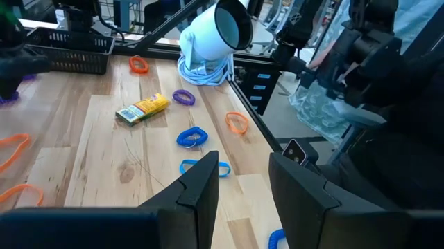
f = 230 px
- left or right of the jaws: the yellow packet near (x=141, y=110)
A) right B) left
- B
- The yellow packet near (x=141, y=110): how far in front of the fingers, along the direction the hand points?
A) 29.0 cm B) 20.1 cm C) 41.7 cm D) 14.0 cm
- A
